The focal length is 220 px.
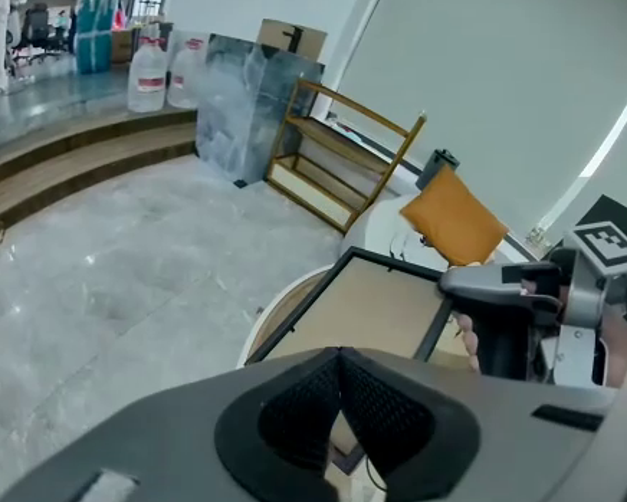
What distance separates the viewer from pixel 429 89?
3.366 feet

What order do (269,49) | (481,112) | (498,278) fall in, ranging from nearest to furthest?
(498,278)
(269,49)
(481,112)

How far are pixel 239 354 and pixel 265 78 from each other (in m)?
1.17

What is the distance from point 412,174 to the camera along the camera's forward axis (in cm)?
139.1

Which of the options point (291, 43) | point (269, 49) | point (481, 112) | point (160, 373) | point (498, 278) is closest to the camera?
point (498, 278)

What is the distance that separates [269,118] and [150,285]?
0.98 m

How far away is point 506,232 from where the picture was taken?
92.5cm

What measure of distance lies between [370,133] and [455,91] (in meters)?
0.66

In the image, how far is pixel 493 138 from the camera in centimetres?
95.8

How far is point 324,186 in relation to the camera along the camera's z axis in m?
1.48

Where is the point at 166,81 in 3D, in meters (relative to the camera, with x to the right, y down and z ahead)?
(-1.169, -1.283, 1.248)

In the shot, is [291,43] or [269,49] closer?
[269,49]

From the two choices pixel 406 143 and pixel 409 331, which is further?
pixel 406 143

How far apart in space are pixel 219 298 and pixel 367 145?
140.1 centimetres

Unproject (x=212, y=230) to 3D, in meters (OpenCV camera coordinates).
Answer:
(-0.481, -0.092, 0.987)

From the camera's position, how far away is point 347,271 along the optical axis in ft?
0.84

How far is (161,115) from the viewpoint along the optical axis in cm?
124.0

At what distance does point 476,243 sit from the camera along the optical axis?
959 mm

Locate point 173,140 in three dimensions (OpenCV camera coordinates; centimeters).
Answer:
(-94.4, -72.1, 122.8)

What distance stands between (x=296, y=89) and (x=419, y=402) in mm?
1296

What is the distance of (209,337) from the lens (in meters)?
0.69

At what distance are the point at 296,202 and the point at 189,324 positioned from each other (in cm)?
91.0

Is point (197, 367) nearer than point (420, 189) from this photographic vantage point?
Yes
